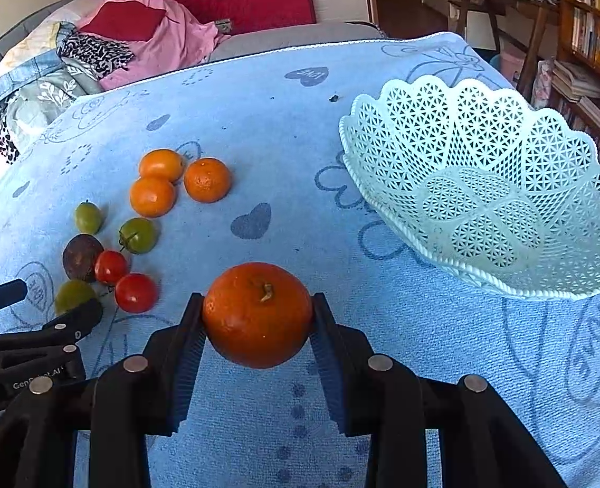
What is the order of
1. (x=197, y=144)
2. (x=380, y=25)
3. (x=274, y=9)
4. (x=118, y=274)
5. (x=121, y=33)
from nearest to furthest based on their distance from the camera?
(x=118, y=274)
(x=197, y=144)
(x=121, y=33)
(x=274, y=9)
(x=380, y=25)

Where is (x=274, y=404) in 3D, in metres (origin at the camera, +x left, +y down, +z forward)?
(0.011, 0.087, 0.159)

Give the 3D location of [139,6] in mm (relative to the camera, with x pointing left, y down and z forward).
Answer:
(931, -1448, 1400)

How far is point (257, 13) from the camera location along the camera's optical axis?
7.997ft

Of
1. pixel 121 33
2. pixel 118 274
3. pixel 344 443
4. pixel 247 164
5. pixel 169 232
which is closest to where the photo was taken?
pixel 344 443

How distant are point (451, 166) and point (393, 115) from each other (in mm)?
64

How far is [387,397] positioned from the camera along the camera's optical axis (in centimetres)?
6.8

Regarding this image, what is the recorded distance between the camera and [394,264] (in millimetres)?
201

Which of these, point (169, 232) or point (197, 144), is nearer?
point (169, 232)

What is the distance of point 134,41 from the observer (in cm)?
126.3

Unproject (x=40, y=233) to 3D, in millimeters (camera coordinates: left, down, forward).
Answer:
(278, -7, 270)

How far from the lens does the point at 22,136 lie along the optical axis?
761 millimetres

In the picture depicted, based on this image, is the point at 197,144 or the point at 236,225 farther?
the point at 197,144

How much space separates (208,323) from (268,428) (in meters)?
0.087

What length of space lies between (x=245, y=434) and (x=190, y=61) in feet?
6.229

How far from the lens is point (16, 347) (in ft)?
0.378

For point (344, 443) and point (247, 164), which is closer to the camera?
point (344, 443)

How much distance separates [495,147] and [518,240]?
9.7 cm

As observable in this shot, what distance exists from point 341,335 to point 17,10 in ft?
8.663

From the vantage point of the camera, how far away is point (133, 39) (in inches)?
50.55

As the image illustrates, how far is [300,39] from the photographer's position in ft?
5.351

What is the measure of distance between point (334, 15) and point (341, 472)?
11.483ft

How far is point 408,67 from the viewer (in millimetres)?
371
